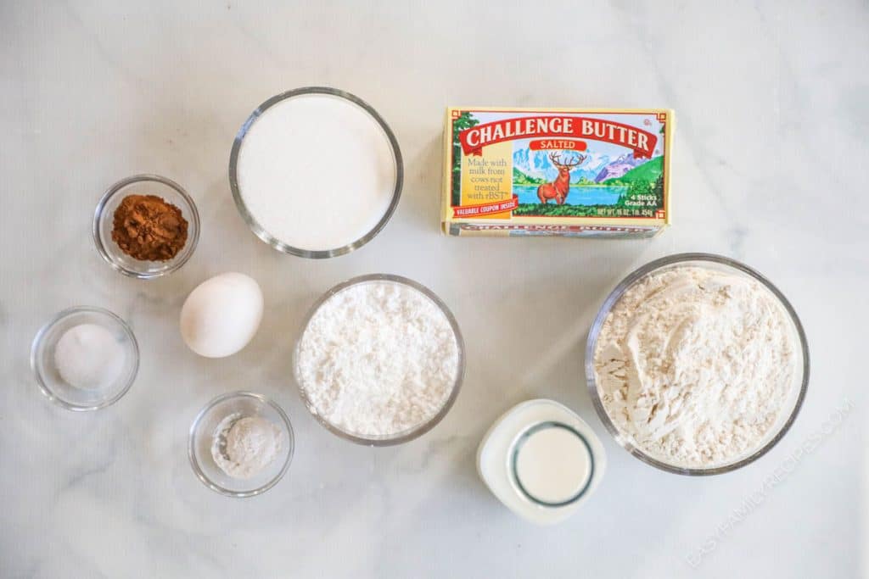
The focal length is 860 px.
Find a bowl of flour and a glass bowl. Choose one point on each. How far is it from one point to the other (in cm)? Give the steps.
Bowl of flour: pixel (697, 364), depth ~ 46.1 cm
Glass bowl: pixel (723, 267), depth ~ 50.7 cm
Offset in the image plane ~ 6.1 cm
Depth offset = 50.7 - 46.1 = 4.6 cm
Straight-line distance = sqrt(offset in the image plane**2 + depth offset**2) = sqrt(6.1**2 + 4.6**2) = 7.6 cm
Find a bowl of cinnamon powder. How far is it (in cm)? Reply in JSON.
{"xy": [146, 226], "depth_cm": 51.2}
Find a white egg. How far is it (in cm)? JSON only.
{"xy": [221, 314], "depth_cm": 49.6}
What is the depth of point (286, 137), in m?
0.505
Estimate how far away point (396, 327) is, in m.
0.500
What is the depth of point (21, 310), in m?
0.553
